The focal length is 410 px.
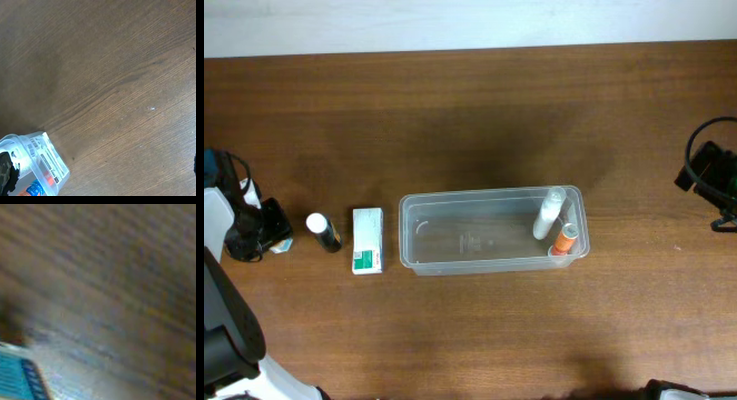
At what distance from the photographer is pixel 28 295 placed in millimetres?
107

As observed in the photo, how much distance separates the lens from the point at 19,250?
0.102m

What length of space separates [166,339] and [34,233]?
49 millimetres

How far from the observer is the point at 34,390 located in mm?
87

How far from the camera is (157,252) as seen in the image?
115mm

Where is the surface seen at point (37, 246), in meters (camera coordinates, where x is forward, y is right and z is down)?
(0.104, -0.015, -0.014)

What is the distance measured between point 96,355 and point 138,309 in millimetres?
17

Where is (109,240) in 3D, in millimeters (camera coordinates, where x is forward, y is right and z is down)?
(109, 2, -16)

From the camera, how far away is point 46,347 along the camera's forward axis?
0.114m

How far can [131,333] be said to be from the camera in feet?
0.396

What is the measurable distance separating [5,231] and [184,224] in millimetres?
46

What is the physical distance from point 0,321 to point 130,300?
3.6cm

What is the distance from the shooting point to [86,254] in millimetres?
109

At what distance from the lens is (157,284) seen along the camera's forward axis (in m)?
0.118

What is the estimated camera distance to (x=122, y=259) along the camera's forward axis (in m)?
0.112

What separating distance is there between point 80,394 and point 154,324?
2.9 cm

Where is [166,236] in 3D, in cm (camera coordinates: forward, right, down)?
(11.4, 1.6, -1.7)
